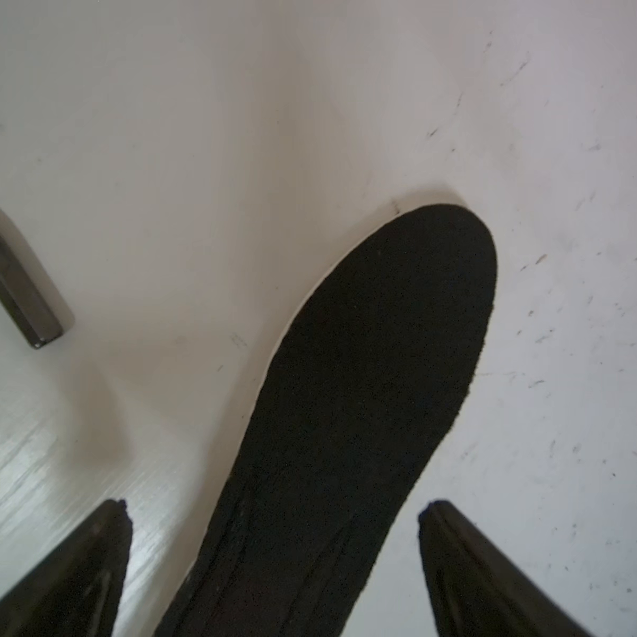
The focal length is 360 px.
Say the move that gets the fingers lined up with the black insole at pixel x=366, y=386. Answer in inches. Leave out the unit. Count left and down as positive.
[-1.3, -0.3]

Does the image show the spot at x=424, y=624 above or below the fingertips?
below

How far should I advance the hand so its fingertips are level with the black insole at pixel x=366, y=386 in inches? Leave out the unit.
1.8

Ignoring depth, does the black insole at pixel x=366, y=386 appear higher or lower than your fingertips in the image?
higher

